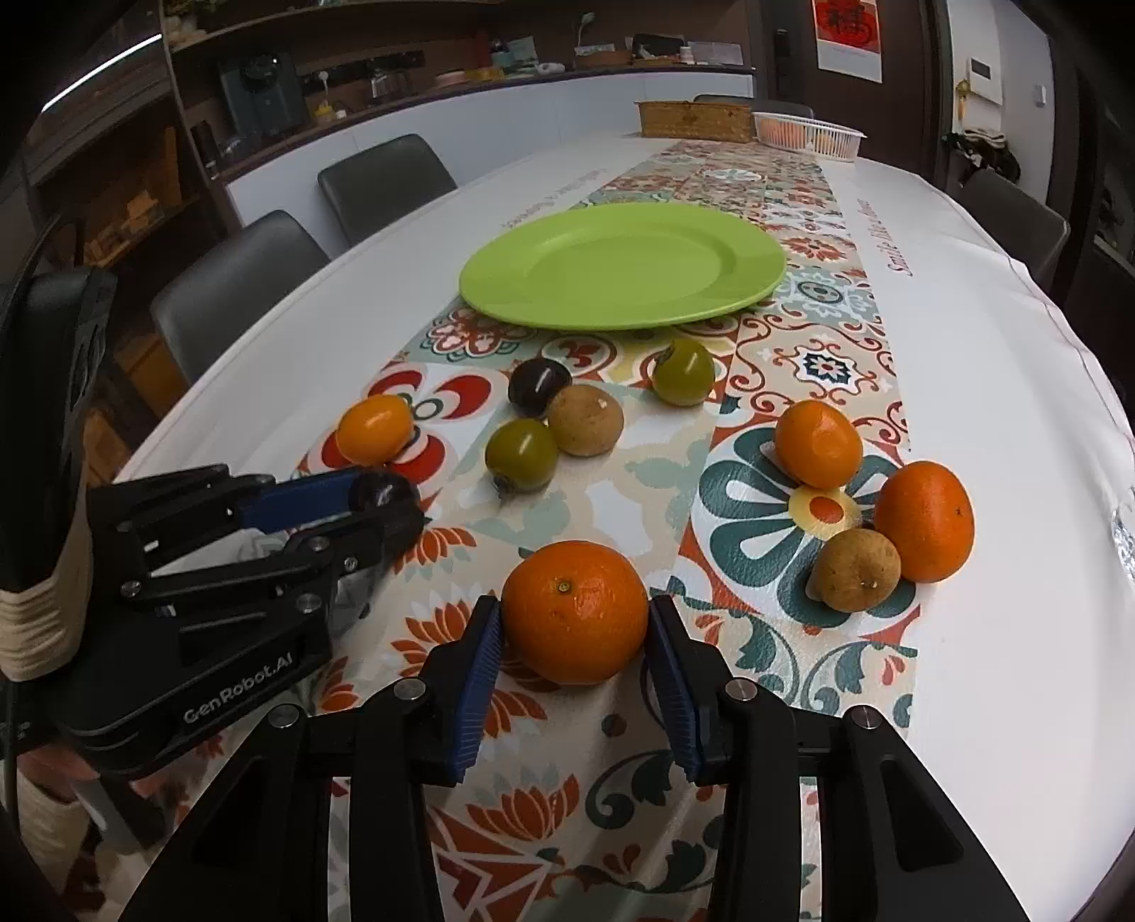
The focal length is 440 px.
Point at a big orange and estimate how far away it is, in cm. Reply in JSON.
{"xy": [573, 606], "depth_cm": 10.1}
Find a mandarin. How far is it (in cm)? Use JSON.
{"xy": [817, 443], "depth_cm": 13.3}
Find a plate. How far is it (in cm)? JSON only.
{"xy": [628, 264], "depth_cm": 27.1}
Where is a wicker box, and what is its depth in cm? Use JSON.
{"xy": [664, 120], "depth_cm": 71.0}
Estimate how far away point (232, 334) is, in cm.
59.2
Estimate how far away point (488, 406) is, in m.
0.205
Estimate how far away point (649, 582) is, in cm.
13.8
